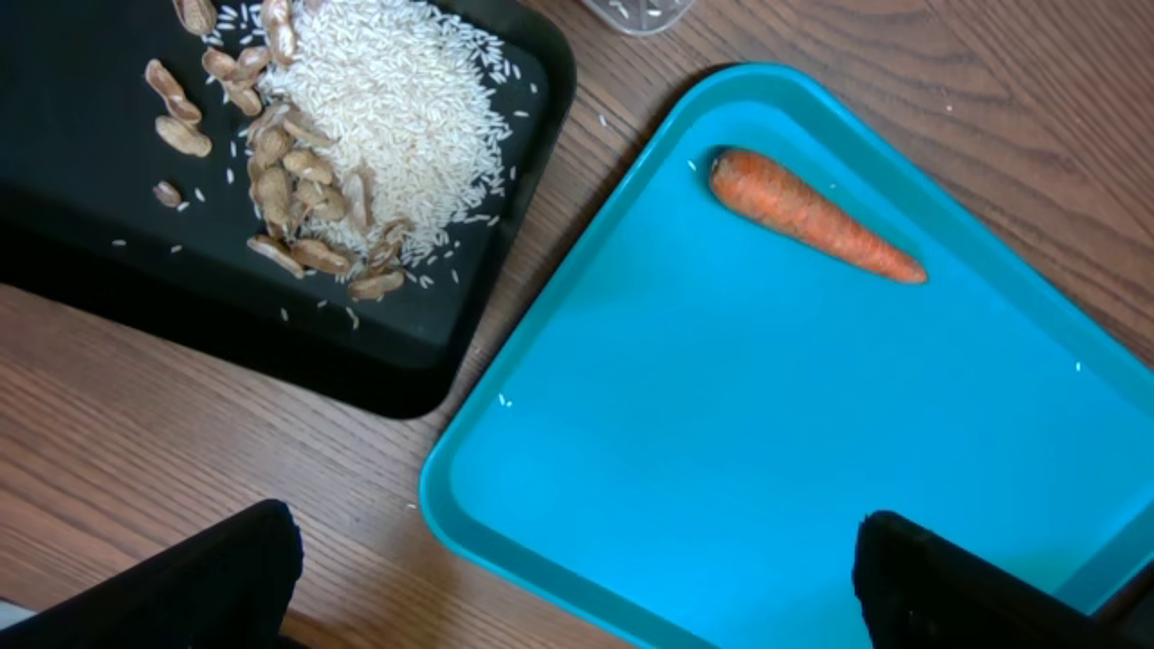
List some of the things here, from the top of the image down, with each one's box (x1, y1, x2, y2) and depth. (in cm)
1. black tray: [0, 0, 575, 416]; 27.2 cm
2. white rice pile: [260, 0, 512, 265]; 26.1 cm
3. peanut: [229, 47, 270, 83]; 25.2 cm
4. peanut: [202, 47, 238, 81]; 25.2 cm
5. peanut: [144, 59, 202, 124]; 25.1 cm
6. blue tray: [422, 65, 1154, 647]; 33.3 cm
7. peanut: [220, 79, 263, 117]; 25.5 cm
8. peanut: [283, 110, 335, 148]; 25.8 cm
9. peanut: [155, 115, 213, 157]; 26.0 cm
10. peanut: [252, 126, 292, 169]; 25.7 cm
11. orange carrot: [710, 150, 927, 285]; 26.8 cm
12. peanut: [283, 150, 334, 184]; 26.3 cm
13. peanut: [343, 173, 371, 234]; 27.0 cm
14. peanut: [153, 182, 182, 207]; 26.8 cm
15. peanut: [247, 234, 305, 279]; 27.6 cm
16. peanut: [290, 240, 352, 276]; 28.0 cm
17. peanut: [348, 270, 404, 301]; 28.8 cm

